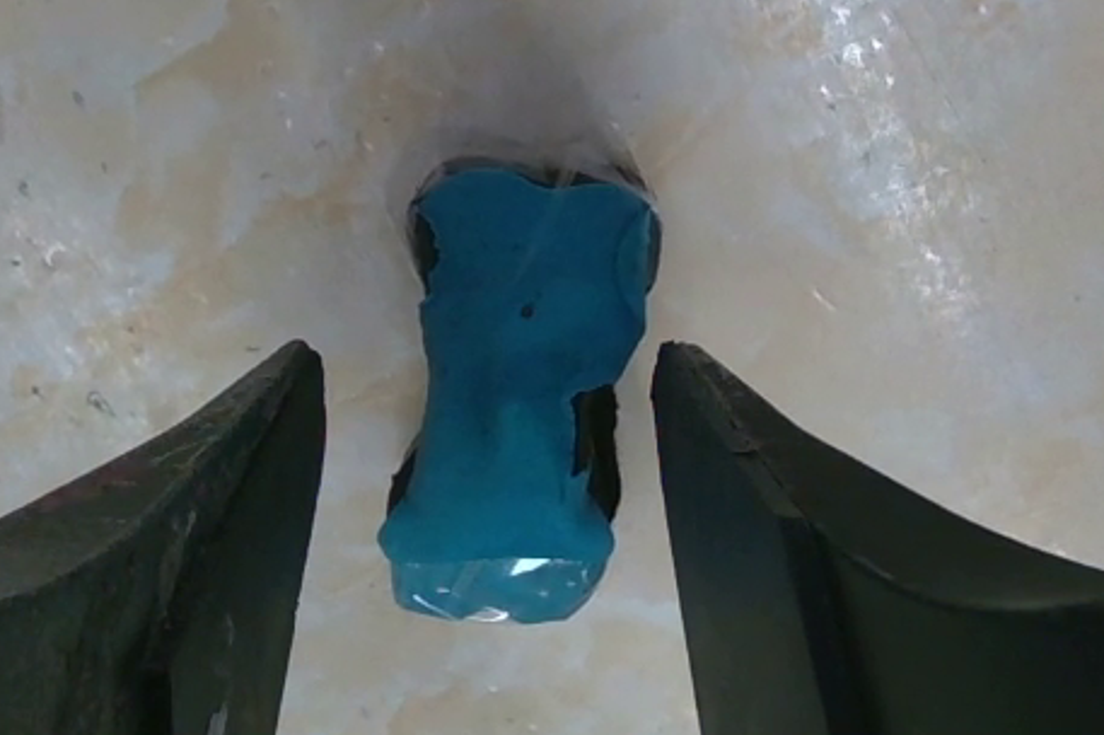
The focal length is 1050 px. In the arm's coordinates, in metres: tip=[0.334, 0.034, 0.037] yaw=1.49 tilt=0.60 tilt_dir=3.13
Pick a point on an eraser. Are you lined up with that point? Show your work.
Eraser: at (523, 383)
Where the gripper would land if it went straight down: (496, 351)
Offset right in the picture ~ 0.004 m
Offset up in the picture ~ -0.006 m
Picture right, in the arm's axes = (cos(yaw), sin(yaw)) = (cos(1.49), sin(1.49)) = (0.081, 0.997)
Picture up, in the arm's axes = (-sin(yaw), cos(yaw)) = (-0.997, 0.081)
Move = offset right * picture right + offset up * picture up = 0.004 * (0.081, 0.997) + (-0.006) * (-0.997, 0.081) = (0.006, 0.004) m
Target = tip + move = (0.334, 0.034) + (0.006, 0.004) = (0.340, 0.038) m
Distance to move = sqrt(0.006**2 + 0.004**2) = 0.007 m
Lined up (within 0.02 m)? 0.007 < 0.02, so yes
